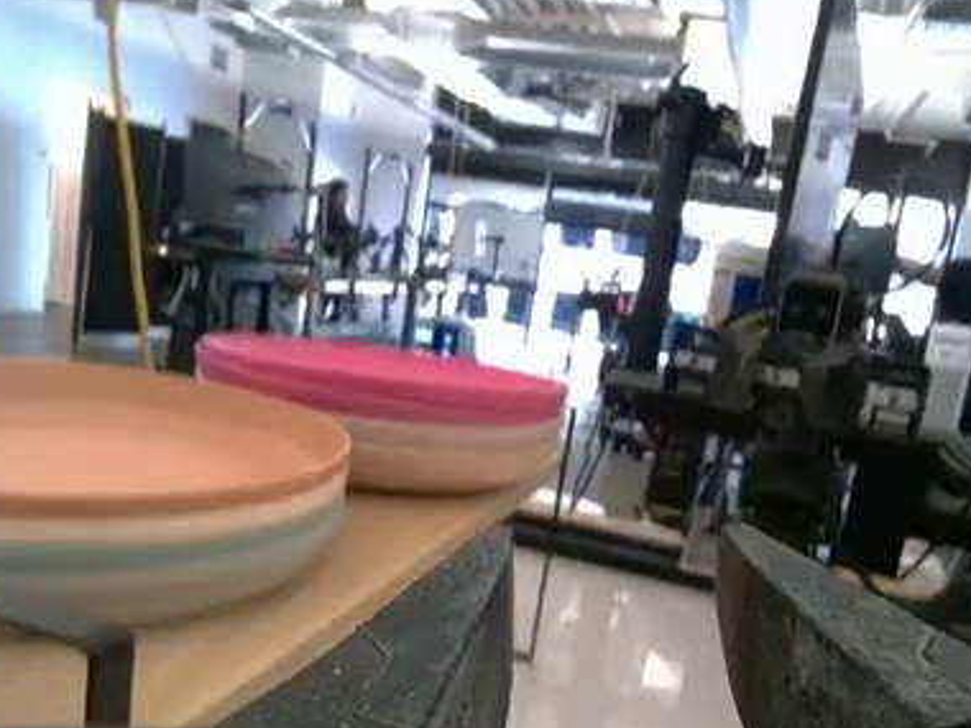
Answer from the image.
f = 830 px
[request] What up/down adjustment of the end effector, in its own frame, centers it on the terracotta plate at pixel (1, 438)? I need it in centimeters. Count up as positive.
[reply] -5.7
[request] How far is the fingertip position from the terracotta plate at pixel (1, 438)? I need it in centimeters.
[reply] 30.9
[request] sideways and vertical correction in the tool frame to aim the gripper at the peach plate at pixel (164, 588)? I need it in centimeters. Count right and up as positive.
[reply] [-11.1, -5.9]
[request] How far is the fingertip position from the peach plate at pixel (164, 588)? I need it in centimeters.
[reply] 15.8
